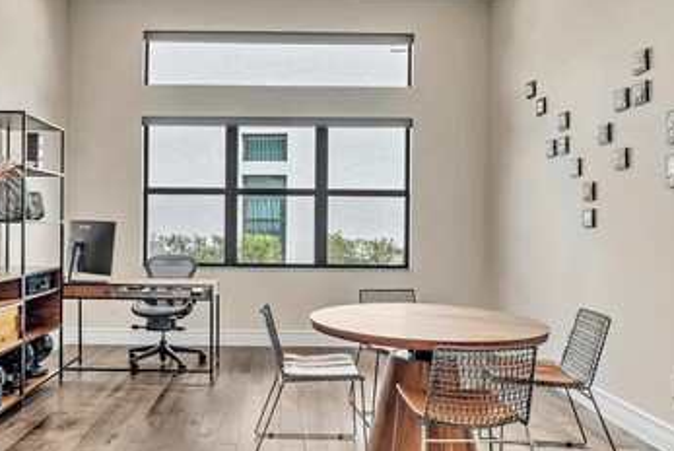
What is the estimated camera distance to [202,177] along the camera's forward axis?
6.11 m

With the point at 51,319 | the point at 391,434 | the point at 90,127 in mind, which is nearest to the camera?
the point at 391,434

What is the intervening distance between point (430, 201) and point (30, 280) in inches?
150

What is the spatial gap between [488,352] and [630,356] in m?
1.85

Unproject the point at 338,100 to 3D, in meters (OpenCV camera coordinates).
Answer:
(0.00, -1.23, 6.15)

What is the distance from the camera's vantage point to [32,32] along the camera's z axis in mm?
5050

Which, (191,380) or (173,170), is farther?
(173,170)

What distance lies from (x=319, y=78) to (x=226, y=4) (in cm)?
115

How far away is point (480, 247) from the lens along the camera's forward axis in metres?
6.31

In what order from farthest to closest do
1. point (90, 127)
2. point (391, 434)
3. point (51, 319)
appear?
point (90, 127) > point (51, 319) > point (391, 434)

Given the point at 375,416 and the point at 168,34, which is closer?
the point at 375,416

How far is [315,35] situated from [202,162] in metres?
1.66

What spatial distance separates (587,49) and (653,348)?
2095 mm

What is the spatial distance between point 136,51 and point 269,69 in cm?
131

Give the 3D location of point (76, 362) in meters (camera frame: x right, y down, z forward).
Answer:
(-2.27, 1.19, 5.11)

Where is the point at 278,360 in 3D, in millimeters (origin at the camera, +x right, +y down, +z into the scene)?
(-297, 678, 3031)

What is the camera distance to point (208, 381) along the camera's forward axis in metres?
4.67

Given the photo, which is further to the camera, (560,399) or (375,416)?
(560,399)

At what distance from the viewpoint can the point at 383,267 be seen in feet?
20.5

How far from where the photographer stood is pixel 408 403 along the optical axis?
2.62m

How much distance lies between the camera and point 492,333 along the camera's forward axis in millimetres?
2851

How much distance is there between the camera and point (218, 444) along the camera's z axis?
3.34 metres

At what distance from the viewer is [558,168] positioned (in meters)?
4.87
